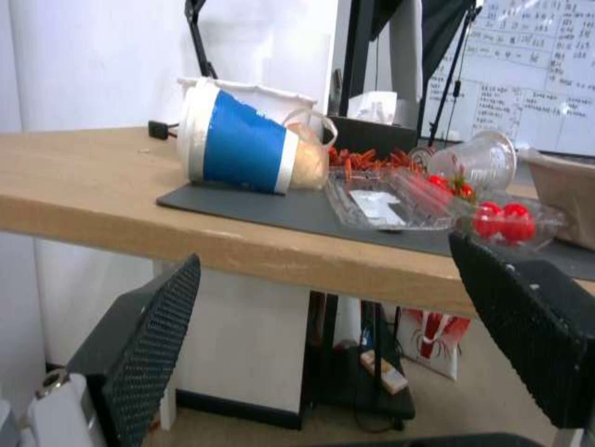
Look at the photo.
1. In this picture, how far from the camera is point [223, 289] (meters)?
0.955 meters
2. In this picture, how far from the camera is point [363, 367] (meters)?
1.219 meters
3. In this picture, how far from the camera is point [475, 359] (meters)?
1.513 meters
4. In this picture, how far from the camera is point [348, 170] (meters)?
0.437 meters
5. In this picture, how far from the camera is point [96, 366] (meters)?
0.066 meters
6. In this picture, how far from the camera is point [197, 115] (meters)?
0.307 meters
